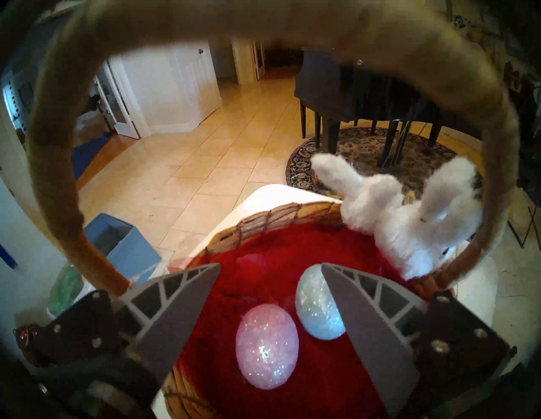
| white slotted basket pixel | Not in view |
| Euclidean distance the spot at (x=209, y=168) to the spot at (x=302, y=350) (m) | 2.04 |
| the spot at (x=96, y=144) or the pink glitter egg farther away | spot at (x=96, y=144) |
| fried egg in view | No |
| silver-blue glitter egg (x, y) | (x=317, y=304) |
